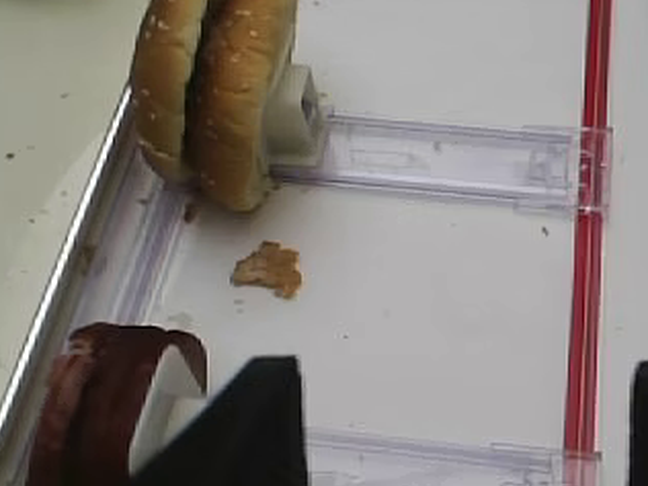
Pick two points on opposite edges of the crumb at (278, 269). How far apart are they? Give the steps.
True span ≈ 2.2 cm
Endpoints: (243, 260), (301, 276)
Span in pixels = sqrt((301 - 243)^2 + (276 - 260)^2) = 60 px
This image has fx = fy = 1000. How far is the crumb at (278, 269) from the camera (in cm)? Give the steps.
Depth = focal length * true span / span in pixels = 1000 * 2.2 / 60 = 36.7 cm
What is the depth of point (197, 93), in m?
0.337
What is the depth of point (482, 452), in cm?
33.2
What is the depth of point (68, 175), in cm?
39.7
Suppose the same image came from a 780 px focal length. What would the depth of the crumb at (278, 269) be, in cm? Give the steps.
Depth = focal length * true span / span in pixels = 780 * 2.2 / 60 = 28.6 cm
